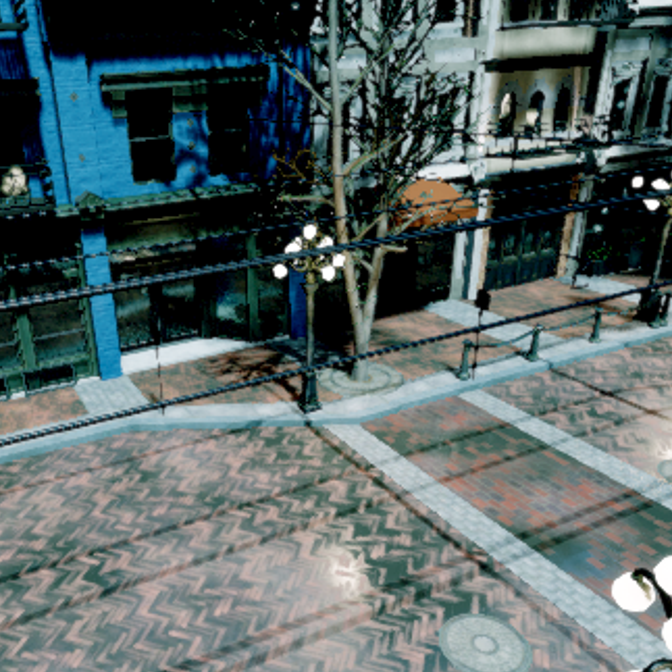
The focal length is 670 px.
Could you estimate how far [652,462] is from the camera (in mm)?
12408

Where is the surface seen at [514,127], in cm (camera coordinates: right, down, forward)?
(461, -554, 1998)

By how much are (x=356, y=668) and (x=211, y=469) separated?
4896 millimetres

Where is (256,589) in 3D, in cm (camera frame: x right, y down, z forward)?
(-111, 350, 879)

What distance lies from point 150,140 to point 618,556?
38.0 feet

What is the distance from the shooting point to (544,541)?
10152 millimetres

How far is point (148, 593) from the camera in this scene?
8.56 metres

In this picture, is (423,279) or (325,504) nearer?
(325,504)

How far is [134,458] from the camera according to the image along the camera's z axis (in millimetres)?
11834

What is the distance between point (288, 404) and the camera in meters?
13.8

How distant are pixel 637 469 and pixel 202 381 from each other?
8.53 meters

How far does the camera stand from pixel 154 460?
38.7ft

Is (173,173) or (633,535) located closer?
(633,535)

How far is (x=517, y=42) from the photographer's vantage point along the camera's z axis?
19112 millimetres

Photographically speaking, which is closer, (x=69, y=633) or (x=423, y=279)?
(x=69, y=633)

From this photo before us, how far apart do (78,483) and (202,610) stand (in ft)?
13.0

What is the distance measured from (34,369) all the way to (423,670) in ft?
33.7

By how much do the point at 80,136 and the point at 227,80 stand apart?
3449mm

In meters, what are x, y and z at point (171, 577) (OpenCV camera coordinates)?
(-2.34, 3.44, 8.90)

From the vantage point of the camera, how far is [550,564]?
9680 millimetres

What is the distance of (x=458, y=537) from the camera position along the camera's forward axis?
399 inches

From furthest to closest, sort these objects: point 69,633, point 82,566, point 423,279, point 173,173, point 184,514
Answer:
point 423,279
point 173,173
point 184,514
point 82,566
point 69,633

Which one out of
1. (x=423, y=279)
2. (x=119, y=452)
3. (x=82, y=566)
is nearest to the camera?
(x=82, y=566)
